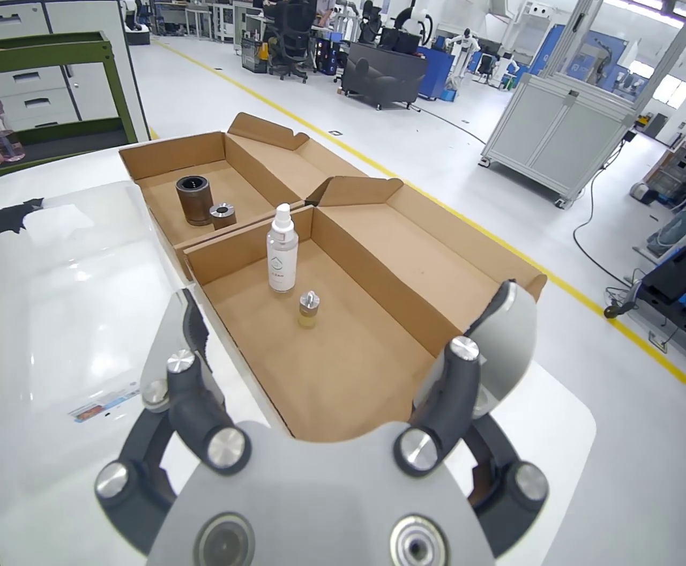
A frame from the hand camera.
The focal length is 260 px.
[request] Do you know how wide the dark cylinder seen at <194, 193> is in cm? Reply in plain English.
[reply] It measures about 5.0 cm.
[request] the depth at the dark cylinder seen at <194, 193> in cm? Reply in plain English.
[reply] Its depth is about 40.1 cm.
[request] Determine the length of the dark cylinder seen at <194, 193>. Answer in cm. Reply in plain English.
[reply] Around 8.2 cm, longest side.
